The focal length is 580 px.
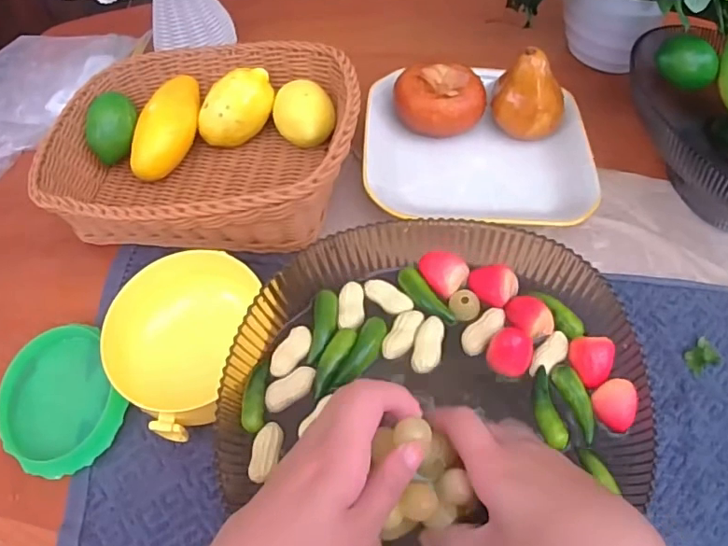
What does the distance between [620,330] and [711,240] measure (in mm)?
221

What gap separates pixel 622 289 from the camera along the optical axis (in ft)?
1.47

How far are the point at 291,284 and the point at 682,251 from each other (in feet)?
1.15

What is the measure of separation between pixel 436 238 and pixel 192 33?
0.42 meters

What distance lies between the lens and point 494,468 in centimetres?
28.8

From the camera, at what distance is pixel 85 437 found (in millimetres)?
398

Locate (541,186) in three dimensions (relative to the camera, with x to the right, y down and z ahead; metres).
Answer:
(0.157, -0.079, 0.490)

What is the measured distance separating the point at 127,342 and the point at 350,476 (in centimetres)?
21.9

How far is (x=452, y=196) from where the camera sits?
49.5 centimetres

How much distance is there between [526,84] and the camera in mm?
479

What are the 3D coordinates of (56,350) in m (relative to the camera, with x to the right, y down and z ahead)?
(-0.265, 0.061, 0.443)

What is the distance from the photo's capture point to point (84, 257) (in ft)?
1.65

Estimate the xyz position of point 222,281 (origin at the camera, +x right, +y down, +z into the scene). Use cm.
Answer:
(-10.7, 0.5, 42.6)

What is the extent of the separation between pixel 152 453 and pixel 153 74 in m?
0.39

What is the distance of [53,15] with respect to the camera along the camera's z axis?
0.98 meters

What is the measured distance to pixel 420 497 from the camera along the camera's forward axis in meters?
0.29

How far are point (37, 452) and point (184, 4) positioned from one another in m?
0.51

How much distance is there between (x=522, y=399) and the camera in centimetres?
35.0
